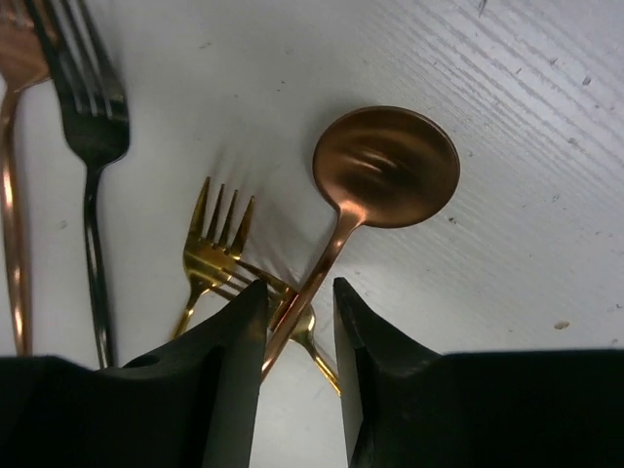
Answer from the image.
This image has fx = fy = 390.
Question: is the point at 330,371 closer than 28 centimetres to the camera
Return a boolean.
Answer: true

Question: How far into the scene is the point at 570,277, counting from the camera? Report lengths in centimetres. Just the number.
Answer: 15.5

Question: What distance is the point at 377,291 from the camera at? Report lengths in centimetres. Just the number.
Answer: 16.6

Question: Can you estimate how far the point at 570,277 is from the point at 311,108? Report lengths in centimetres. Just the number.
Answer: 12.4

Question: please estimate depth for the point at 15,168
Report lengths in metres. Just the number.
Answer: 0.157

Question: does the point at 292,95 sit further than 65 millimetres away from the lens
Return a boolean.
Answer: true

